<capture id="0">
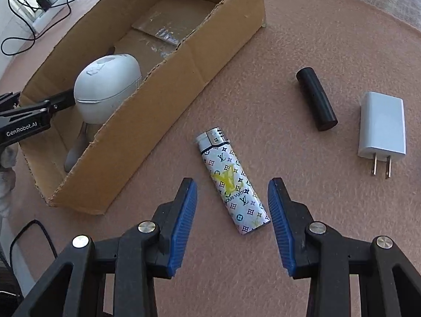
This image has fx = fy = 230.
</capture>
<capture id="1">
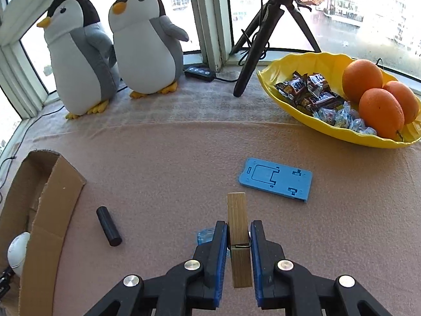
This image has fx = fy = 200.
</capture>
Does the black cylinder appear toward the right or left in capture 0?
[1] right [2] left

[1] right

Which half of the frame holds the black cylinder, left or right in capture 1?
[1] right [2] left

[2] left

